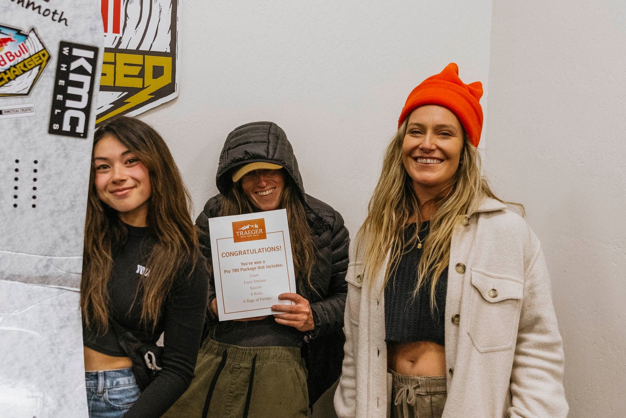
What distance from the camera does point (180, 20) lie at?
1830mm

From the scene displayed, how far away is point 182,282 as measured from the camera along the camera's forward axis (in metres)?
1.17

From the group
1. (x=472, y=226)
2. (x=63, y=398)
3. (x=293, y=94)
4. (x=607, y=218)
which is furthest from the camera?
(x=293, y=94)

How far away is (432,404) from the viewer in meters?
1.41

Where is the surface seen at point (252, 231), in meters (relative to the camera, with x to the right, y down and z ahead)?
(-0.17, 0.06, 1.61)

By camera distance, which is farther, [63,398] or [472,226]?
[472,226]

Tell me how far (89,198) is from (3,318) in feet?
0.91

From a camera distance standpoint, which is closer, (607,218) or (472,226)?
(472,226)

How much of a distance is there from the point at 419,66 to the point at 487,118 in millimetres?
329

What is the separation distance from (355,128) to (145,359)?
1174 millimetres

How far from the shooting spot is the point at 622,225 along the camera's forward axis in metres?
1.64

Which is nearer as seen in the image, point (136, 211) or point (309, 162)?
point (136, 211)

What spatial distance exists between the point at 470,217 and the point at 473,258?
0.10 meters

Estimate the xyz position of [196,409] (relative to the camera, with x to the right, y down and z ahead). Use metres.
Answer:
(-0.32, 0.55, 1.64)

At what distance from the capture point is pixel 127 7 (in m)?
1.78

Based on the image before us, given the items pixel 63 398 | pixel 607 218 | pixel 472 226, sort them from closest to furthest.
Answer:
pixel 63 398
pixel 472 226
pixel 607 218

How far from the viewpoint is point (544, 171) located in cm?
191

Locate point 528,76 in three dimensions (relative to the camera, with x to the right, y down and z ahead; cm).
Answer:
(70, -43, 199)

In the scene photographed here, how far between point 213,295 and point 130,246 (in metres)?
0.51

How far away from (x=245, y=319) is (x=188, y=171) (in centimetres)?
54

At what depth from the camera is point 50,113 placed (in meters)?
1.07

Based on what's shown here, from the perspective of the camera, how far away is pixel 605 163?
168 cm

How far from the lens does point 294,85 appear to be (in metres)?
1.99
